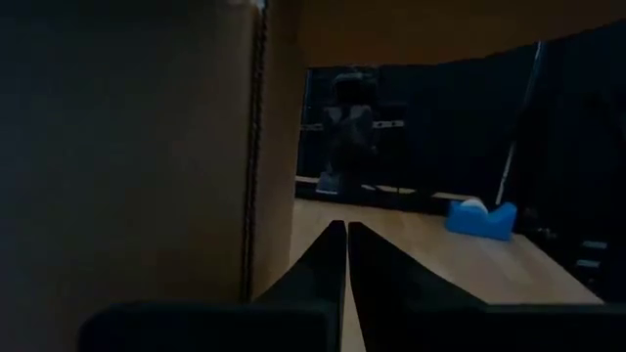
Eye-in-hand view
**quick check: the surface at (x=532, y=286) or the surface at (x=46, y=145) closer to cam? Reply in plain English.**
The surface at (x=46, y=145) is in front.

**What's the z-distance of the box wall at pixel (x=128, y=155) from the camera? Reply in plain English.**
Close to 63 mm.

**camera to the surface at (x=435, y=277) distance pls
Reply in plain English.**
Estimated at 66 mm.

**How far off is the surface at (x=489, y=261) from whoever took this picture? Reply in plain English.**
Maybe 507 mm.

